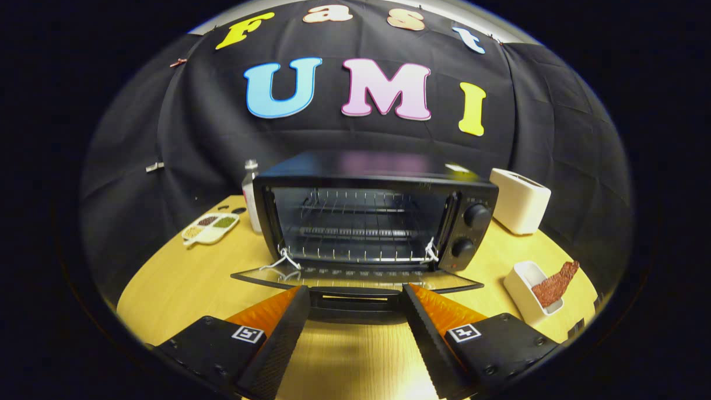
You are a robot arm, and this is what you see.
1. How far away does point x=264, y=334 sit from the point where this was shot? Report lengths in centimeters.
6.0
